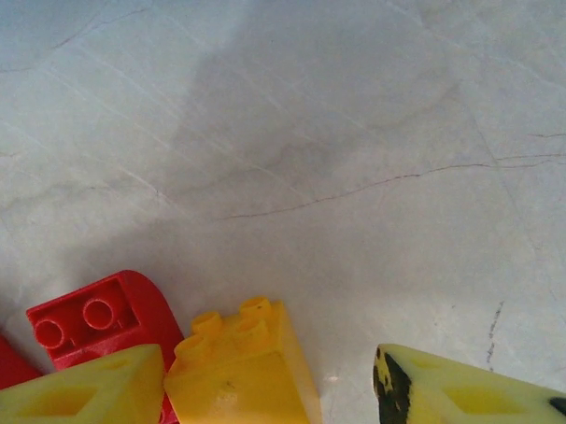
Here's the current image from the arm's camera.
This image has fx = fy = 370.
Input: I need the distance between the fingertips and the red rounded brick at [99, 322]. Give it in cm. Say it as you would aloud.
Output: Five centimetres.
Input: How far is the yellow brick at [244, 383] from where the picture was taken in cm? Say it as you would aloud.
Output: Nine centimetres.
